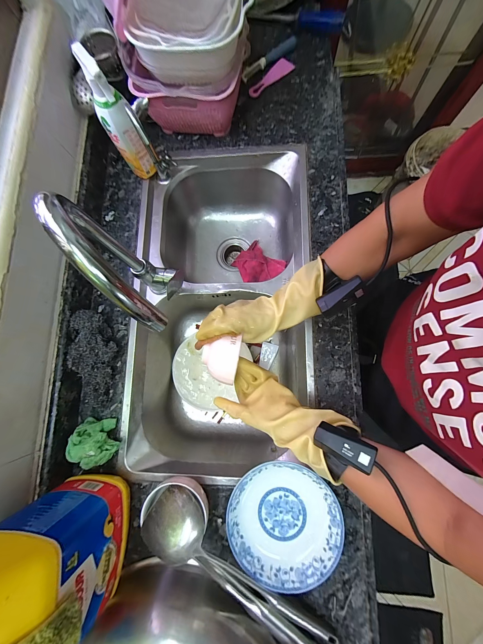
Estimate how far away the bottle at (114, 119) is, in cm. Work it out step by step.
Edges: (72, 43), (152, 176)
Actual size ~ 30.8 cm
Apparent size = sqrt((152 - 72)**2 + (176 - 43)**2) = 155 px
Focal length ~ 230 px
Depth = focal length * actual size / apparent size = 230 * 30.8 / 155 = 45.7 cm
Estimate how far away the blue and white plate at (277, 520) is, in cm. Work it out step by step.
Edges: (284, 461), (284, 594)
Actual size ~ 22.8 cm
Apparent size = 594 - 461 = 133 px
Depth = focal length * actual size / apparent size = 230 * 22.8 / 133 = 39.4 cm
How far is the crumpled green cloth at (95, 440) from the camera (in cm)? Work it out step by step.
Edges: (66, 445), (120, 445)
Actual size ~ 10.5 cm
Apparent size = 120 - 66 = 54 px
Depth = focal length * actual size / apparent size = 230 * 10.5 / 54 = 44.7 cm
